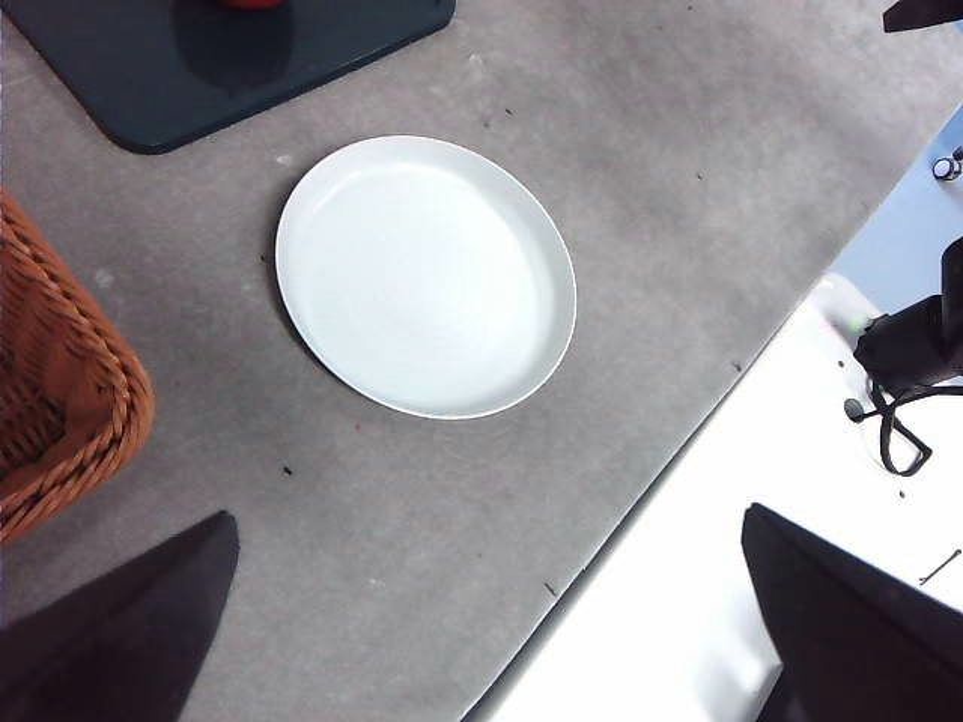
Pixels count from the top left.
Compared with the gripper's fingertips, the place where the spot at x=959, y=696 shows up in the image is lower.
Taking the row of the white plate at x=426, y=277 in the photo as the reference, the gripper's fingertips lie below it.
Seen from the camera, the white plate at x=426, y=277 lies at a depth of 16.7 inches.
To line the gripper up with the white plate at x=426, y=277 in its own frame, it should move 1.7 inches to the left and 1.1 inches down.
